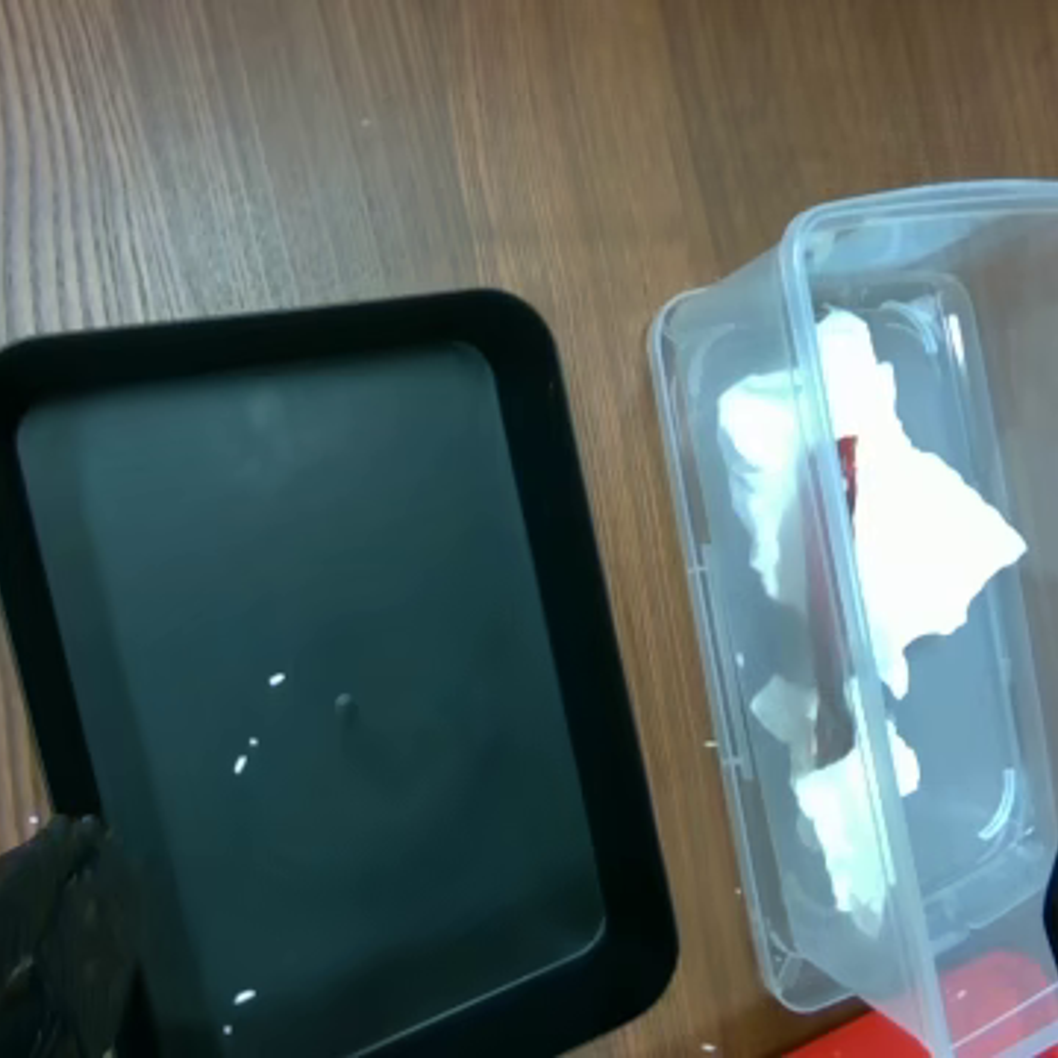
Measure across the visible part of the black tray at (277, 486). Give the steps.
Real size ≈ 19.8 cm
Edges: (39, 748), (609, 630)
Apparent size = √((609 - 39)² + (748 - 630)²) = 582 px
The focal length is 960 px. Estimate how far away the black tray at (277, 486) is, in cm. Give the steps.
Distance = focal length × real size / apparent size = 960 × 19.8 / 582 = 32.7 cm
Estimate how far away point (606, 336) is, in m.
0.402
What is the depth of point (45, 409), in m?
0.309
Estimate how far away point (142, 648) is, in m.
0.318
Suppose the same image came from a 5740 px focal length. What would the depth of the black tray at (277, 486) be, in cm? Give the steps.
Distance = focal length × real size / apparent size = 5740 × 19.8 / 582 = 195.3 cm
